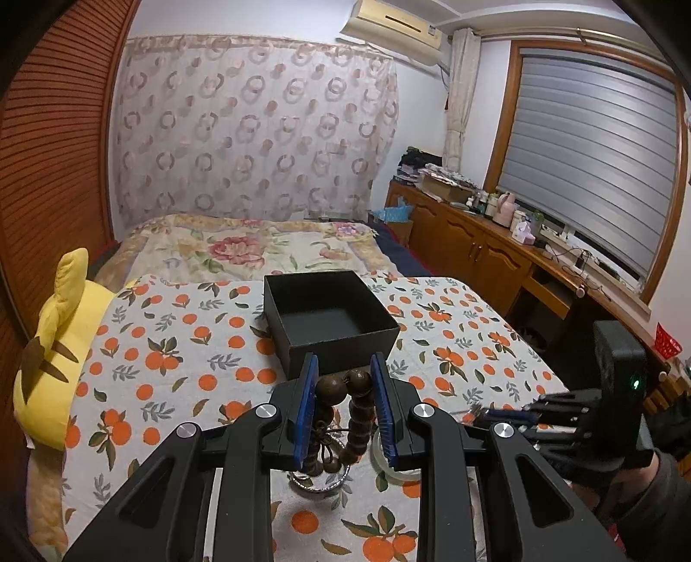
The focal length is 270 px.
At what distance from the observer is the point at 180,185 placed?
1.647 metres

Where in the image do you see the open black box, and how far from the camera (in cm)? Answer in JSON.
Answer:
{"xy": [328, 320], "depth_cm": 36.9}

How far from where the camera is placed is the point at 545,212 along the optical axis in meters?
1.416

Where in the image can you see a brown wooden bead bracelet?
(346, 387)

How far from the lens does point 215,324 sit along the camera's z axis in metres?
0.316

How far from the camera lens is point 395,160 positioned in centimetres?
220.2

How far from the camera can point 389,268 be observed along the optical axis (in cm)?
119.2

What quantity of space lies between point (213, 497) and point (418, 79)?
278.6cm

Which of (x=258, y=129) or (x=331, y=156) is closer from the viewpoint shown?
(x=258, y=129)

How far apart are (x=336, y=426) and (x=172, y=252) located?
1.043m

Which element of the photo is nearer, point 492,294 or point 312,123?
point 492,294

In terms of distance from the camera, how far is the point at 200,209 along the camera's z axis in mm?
1821

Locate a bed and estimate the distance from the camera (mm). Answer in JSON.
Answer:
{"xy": [242, 247], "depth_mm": 1135}

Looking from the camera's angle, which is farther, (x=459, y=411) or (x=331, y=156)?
(x=331, y=156)

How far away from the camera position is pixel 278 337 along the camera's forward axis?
11.07 inches

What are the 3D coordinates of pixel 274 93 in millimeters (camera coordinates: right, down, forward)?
(-529, -1514, 1529)

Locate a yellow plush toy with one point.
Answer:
(48,368)

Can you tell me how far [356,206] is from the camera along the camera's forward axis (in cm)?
225.3

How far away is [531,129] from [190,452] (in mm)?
2314

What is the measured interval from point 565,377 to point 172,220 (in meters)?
1.836

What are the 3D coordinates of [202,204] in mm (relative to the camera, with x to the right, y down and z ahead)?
(-1134, -714, 1807)
